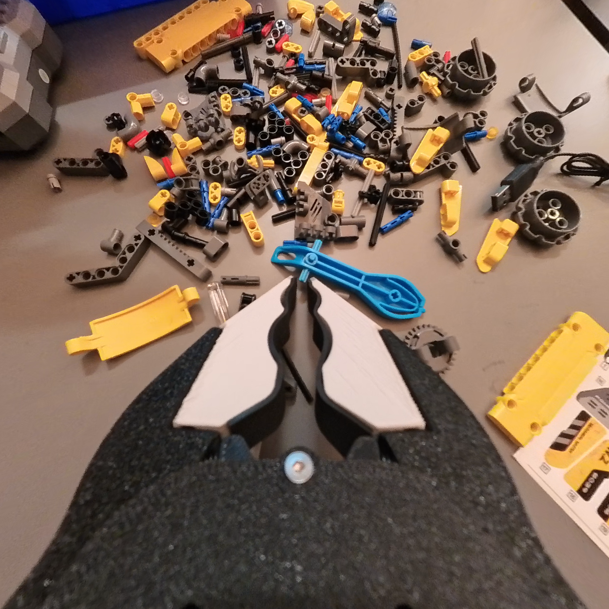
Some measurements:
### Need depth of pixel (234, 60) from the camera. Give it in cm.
Pixel (234, 60) is at a depth of 19.4 cm.

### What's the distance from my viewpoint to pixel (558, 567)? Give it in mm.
Pixel (558, 567) sits 132 mm from the camera.

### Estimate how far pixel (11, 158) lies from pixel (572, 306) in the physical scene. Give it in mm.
From pixel (572, 306) to pixel (11, 158) it is 385 mm.

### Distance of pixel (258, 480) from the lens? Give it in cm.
Relative to the camera, pixel (258, 480) sits at a depth of 5.0 cm.

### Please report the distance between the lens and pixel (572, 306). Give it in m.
The estimated depth of pixel (572, 306) from the camera is 0.164 m.

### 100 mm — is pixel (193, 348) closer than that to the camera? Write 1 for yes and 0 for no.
1

